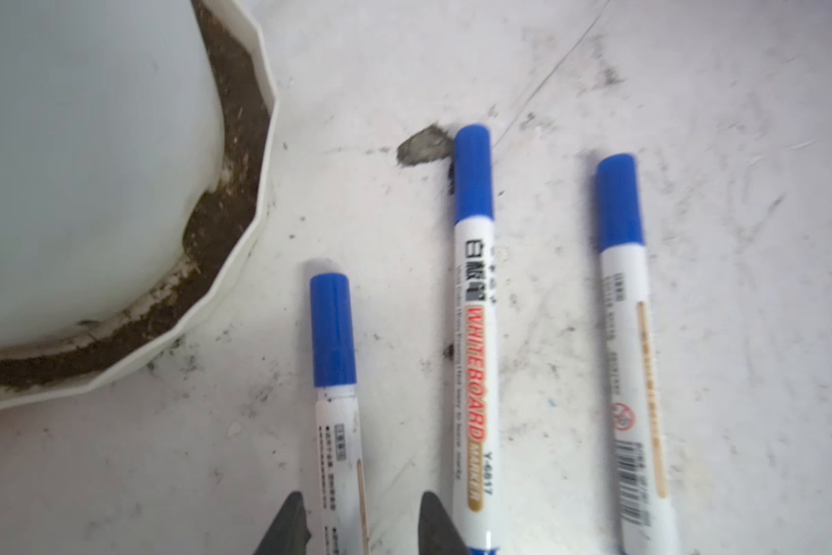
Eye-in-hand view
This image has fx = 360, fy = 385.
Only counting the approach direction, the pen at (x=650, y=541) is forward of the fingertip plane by 0.6 cm.
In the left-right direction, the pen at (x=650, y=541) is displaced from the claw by 8.8 cm to the right.
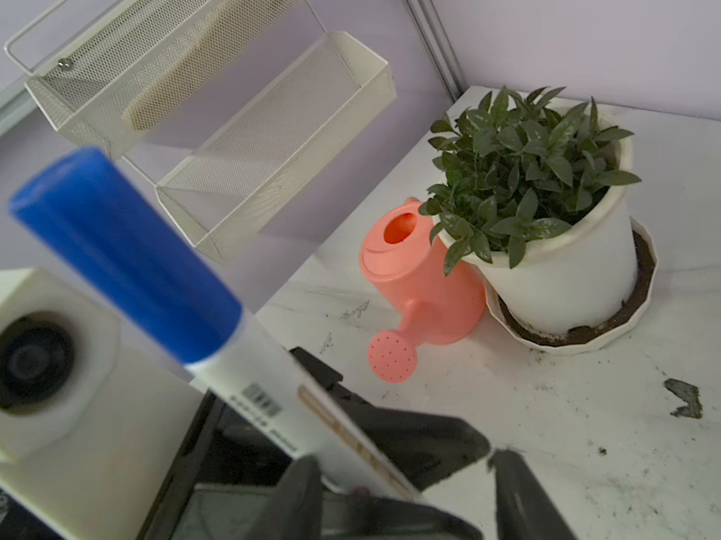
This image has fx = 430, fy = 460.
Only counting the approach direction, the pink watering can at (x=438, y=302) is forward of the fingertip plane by 28.8 cm.
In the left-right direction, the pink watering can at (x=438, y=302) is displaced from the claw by 3.2 cm to the right.
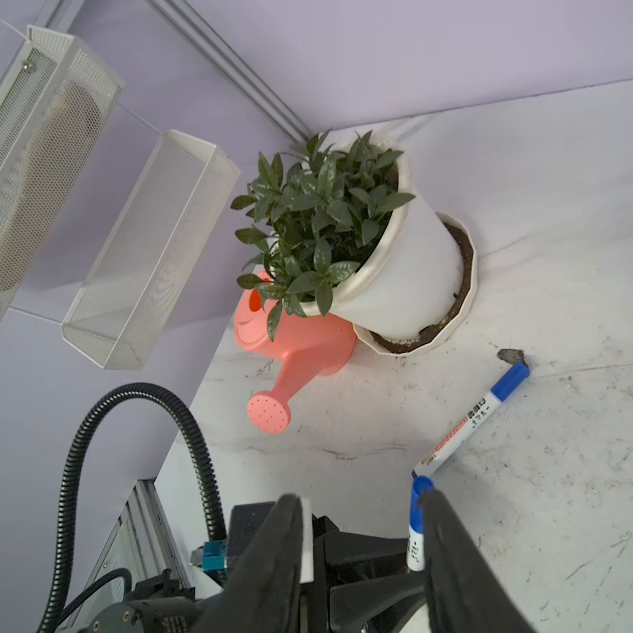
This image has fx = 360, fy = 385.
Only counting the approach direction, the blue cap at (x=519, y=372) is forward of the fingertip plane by 18.1 cm.
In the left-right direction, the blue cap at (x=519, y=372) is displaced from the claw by 13.4 cm to the right.
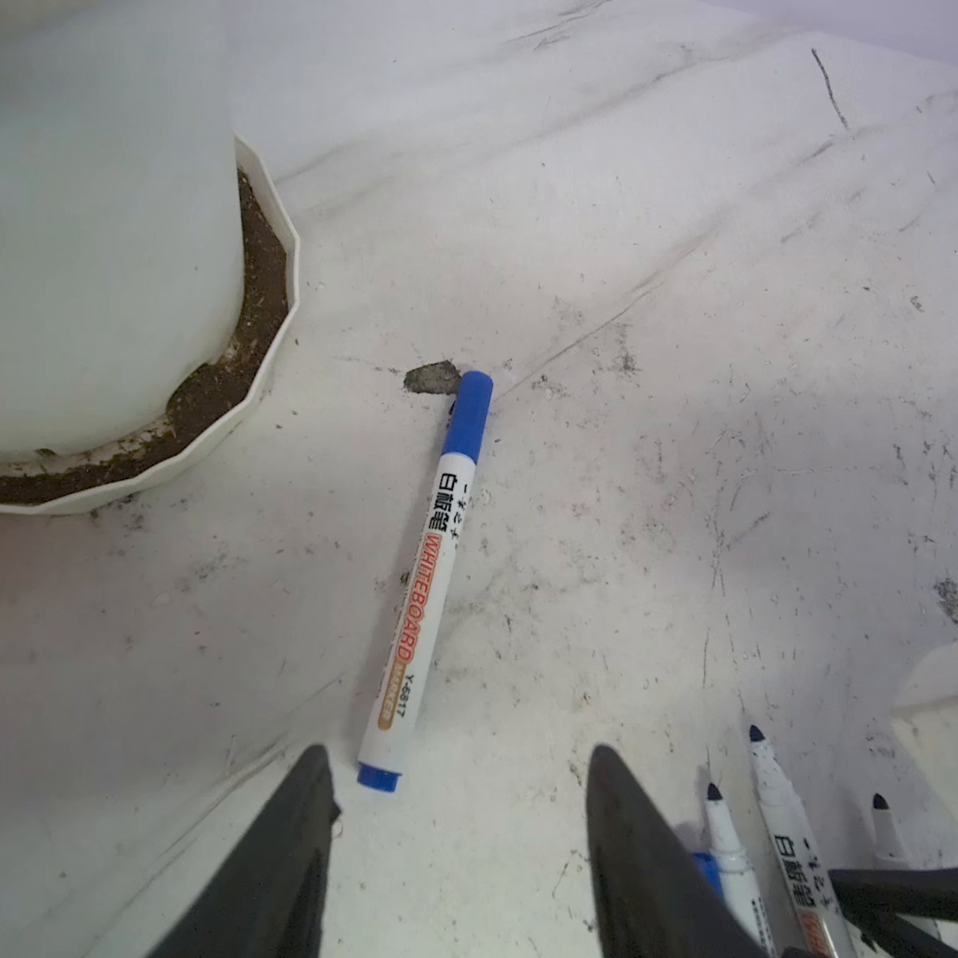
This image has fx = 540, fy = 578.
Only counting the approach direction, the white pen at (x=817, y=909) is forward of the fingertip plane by 3.5 cm.
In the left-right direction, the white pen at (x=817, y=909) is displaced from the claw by 11.6 cm to the right.
